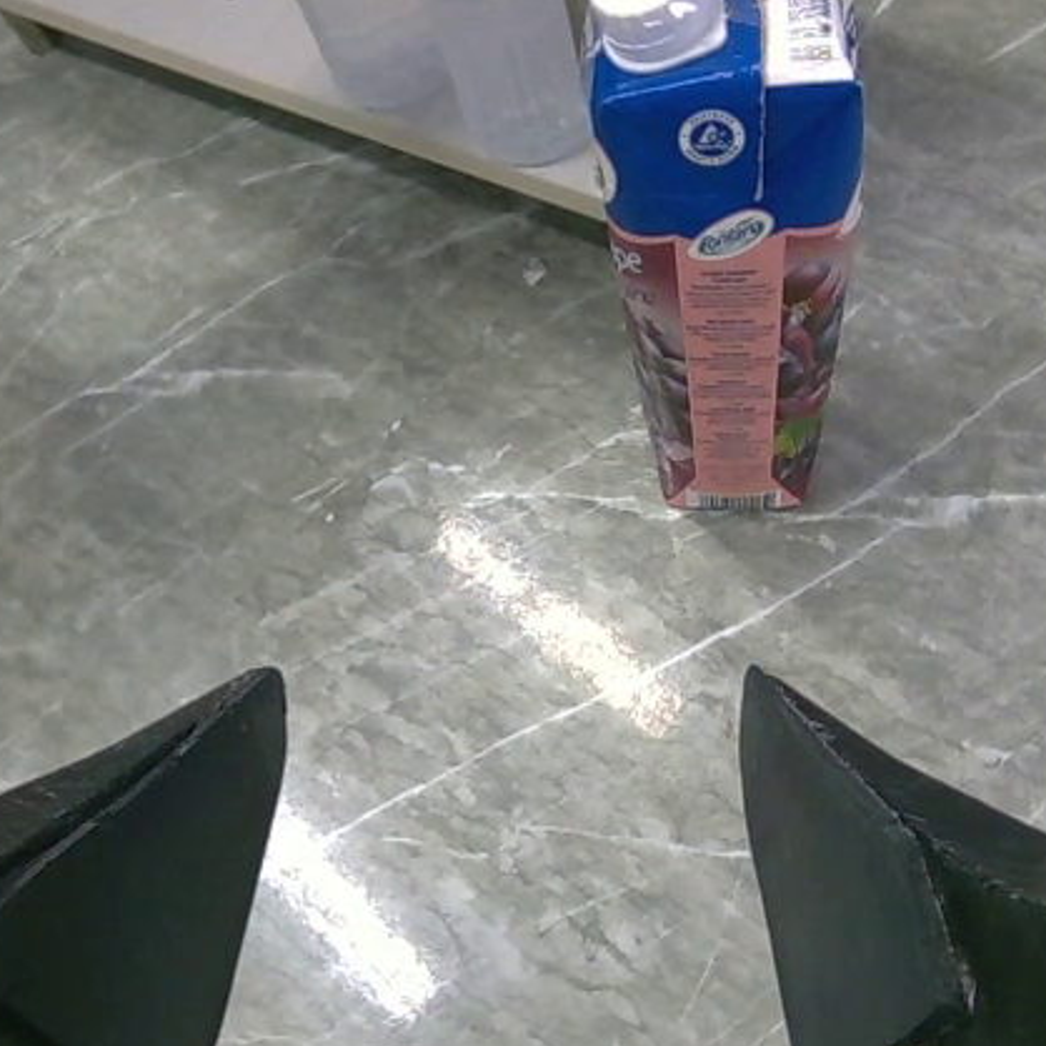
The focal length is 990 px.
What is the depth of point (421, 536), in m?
0.462
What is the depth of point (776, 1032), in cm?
36.0
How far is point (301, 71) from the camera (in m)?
0.494
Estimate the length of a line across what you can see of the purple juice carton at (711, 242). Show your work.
True size ≈ 6.7 cm
Endpoints: (611, 242), (852, 242)
Size in the image = 852 - 611 = 241 px
